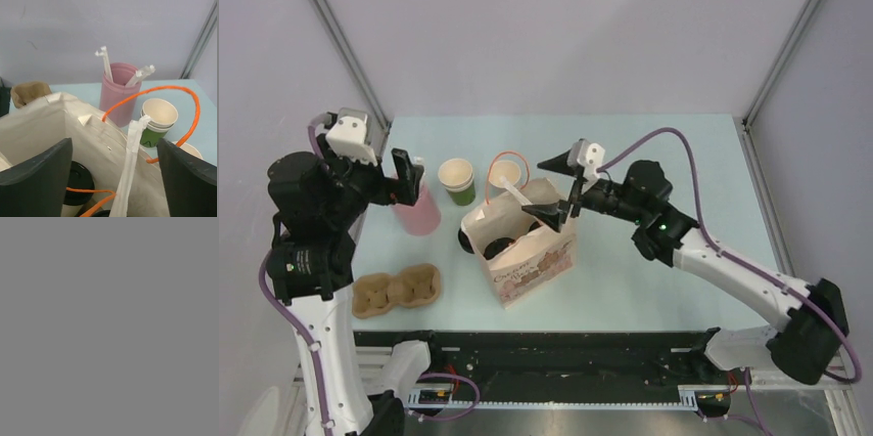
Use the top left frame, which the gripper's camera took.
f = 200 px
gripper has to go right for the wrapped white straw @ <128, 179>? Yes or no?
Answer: Yes
